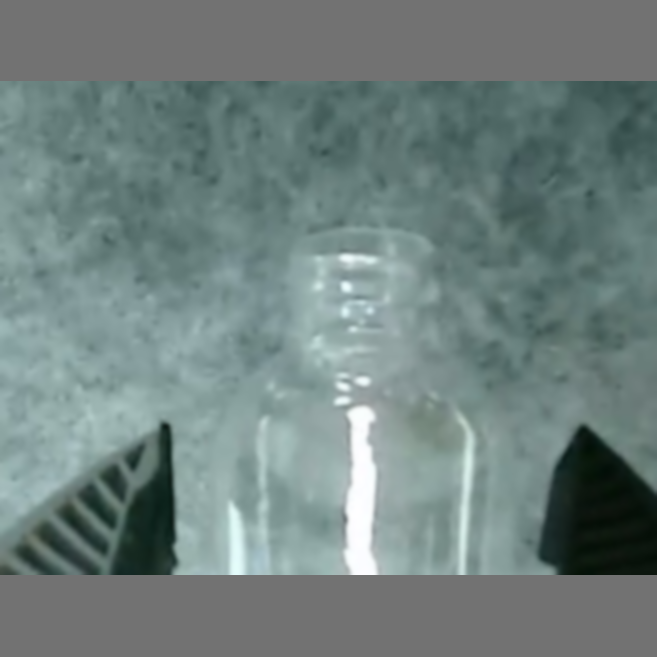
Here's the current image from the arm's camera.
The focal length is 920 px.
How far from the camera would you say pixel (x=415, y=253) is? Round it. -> It's about 6 inches away.
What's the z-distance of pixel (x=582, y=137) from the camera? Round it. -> Its depth is about 5 inches.
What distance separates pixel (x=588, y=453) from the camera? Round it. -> 5 inches, roughly.
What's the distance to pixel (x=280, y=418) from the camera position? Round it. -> It's 6 inches away.
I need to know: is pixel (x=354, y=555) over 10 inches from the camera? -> no
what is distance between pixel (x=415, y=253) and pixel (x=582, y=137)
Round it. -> roughly 1 inch
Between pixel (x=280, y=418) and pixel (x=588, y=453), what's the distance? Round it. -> Looks like 2 inches.
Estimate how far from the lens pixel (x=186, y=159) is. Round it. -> The camera is 5 inches from pixel (x=186, y=159).
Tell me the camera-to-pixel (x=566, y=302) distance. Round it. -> It's roughly 6 inches from the lens.
